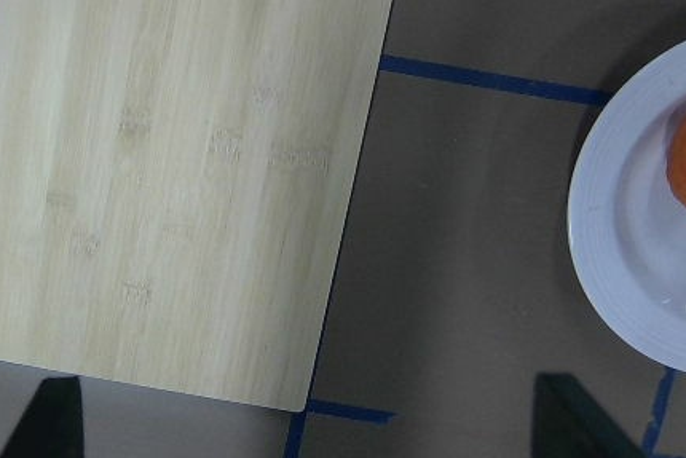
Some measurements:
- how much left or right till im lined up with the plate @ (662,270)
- Probably 10.0 inches right.
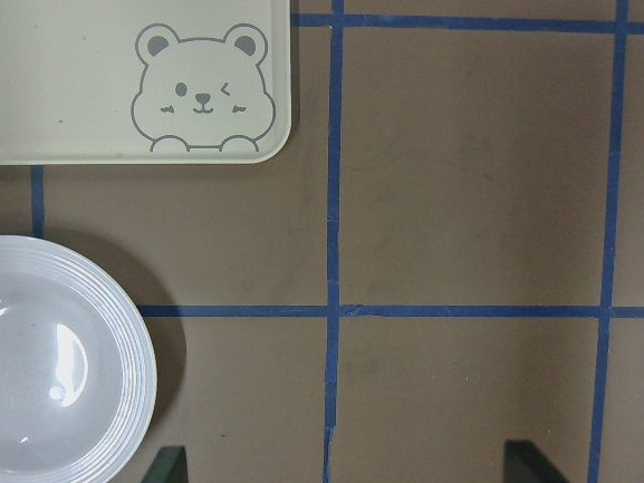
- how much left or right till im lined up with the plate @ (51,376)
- Probably 8.8 inches left.
